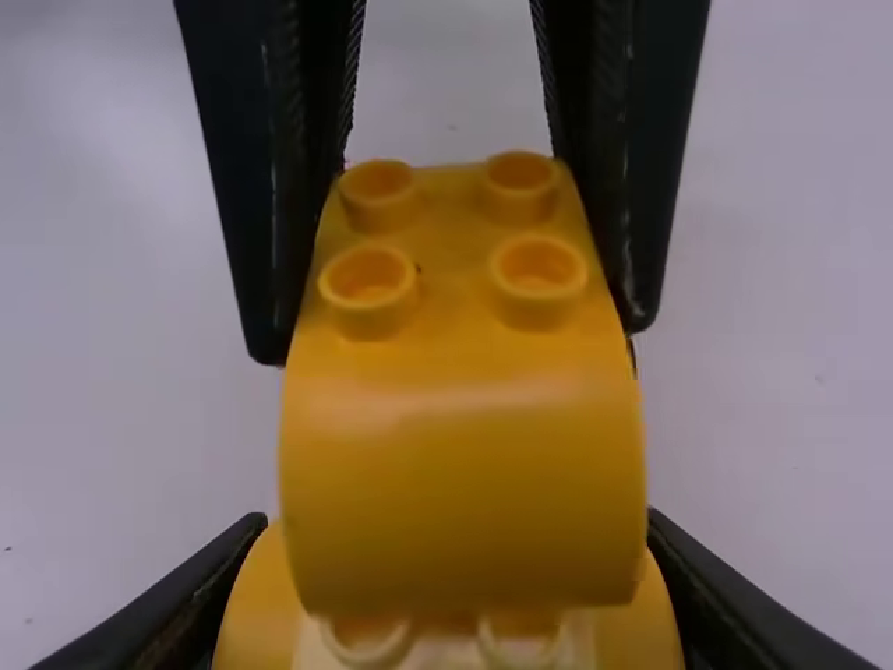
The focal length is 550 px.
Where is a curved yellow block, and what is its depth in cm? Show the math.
Position in the image: (462, 459)
Edges: (284, 400), (635, 378)
Span in pixels = sqrt((635 - 284)**2 + (400 - 378)**2) = 352 px
Real span ~ 3.5 cm
Distance from the camera = focal length * real span / span in pixels = 550 * 3.5 / 352 = 5.5 cm
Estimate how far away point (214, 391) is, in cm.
12.3
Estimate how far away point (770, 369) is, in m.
0.122
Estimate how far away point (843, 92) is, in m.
0.189
